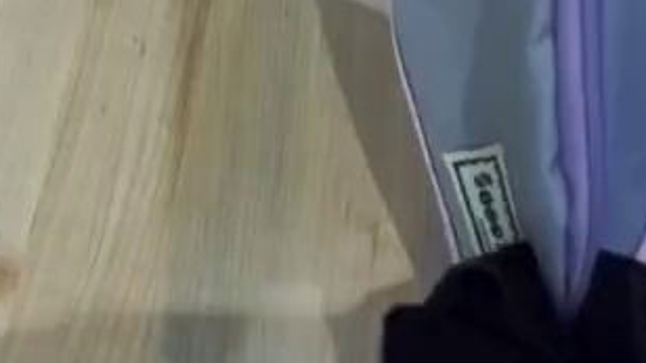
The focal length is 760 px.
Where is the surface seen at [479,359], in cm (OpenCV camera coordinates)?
(3.0, 3.4, 14.5)

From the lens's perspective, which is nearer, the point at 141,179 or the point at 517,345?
the point at 517,345

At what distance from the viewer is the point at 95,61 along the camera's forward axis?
0.291 metres

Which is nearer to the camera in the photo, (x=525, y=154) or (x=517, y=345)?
(x=517, y=345)

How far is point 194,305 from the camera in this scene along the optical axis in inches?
10.57

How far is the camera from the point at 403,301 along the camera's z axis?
0.914ft

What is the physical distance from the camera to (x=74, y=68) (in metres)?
0.289

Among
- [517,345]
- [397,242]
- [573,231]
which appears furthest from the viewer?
[397,242]

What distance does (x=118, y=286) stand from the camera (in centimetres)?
26.7

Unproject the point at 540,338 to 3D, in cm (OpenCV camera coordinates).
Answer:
(4.5, 3.2, 15.4)

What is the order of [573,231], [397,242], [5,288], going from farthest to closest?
[397,242] > [5,288] > [573,231]

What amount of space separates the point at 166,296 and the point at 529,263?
14.1 cm

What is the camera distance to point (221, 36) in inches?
11.85

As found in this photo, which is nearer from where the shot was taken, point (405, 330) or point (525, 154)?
point (405, 330)

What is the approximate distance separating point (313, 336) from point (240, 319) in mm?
27

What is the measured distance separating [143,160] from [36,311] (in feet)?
0.209

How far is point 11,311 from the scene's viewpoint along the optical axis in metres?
0.260

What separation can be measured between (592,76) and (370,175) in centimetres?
13.2

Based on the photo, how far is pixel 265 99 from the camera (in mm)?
296

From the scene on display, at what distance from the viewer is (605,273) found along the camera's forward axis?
169mm

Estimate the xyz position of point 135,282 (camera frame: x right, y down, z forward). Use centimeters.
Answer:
(-6.5, 3.5, 26.8)
